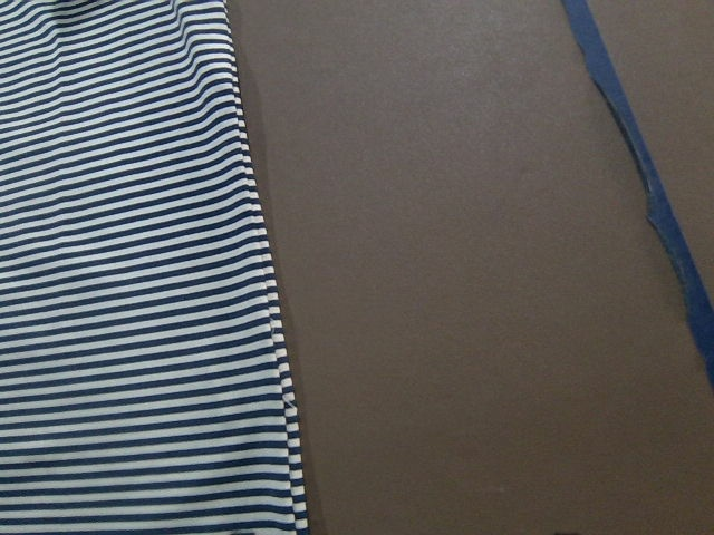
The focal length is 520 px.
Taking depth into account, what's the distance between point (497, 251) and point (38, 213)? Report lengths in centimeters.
About 23.6 cm, straight-line.
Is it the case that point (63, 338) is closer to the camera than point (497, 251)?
Nope
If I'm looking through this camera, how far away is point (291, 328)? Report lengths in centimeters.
It's roughly 23.0 cm from the lens.
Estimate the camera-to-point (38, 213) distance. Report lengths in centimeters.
The depth is 27.3 cm.
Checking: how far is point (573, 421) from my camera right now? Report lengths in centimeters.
The camera is 19.5 cm from point (573, 421).
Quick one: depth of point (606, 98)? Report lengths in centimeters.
It's about 21.7 cm away.
